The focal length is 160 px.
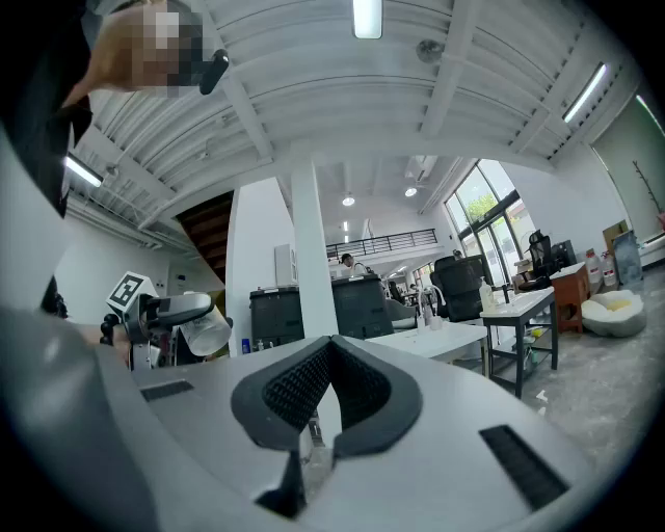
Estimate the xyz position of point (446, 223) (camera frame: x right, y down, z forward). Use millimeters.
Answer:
(5118, -1729, 6059)

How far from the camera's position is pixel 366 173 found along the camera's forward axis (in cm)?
574.5

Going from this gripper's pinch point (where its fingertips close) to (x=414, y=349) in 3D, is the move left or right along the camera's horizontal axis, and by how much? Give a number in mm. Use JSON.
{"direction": "right", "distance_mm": 470}

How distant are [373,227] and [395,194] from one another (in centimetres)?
190.1

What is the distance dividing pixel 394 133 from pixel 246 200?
79.74 inches

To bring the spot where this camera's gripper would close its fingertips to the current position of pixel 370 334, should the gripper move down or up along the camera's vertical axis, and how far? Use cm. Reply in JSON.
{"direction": "down", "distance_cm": 55.6}

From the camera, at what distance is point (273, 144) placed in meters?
1.520

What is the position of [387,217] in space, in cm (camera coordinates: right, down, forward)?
(271.7, -222.2, 741.2)

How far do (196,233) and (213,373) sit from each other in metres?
3.218

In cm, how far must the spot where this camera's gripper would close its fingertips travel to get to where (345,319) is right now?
125.9

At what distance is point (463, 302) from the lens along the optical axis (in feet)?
4.148

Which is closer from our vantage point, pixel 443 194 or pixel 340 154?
pixel 340 154

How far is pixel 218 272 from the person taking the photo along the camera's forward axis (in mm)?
2826

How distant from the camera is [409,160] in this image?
4.953m

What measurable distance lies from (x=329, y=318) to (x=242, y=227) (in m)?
1.501

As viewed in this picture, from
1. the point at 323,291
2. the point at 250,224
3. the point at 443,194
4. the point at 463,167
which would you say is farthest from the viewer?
the point at 443,194

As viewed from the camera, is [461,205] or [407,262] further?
[407,262]

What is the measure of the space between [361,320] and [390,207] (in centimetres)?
713.6

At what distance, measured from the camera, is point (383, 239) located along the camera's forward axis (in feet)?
23.644

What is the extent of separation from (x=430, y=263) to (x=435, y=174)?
4155mm

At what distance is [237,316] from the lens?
137.1cm

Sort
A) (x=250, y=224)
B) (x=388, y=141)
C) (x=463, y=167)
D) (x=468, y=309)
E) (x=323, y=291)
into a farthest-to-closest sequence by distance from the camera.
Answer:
1. (x=463, y=167)
2. (x=250, y=224)
3. (x=388, y=141)
4. (x=468, y=309)
5. (x=323, y=291)

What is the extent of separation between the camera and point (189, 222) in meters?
2.120

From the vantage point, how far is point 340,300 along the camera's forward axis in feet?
4.363

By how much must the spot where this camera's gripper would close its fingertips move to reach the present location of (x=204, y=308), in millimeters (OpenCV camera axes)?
(-156, 5, 57)

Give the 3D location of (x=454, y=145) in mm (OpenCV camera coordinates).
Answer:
(1531, -1460, 1396)

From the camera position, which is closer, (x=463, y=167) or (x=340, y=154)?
(x=340, y=154)
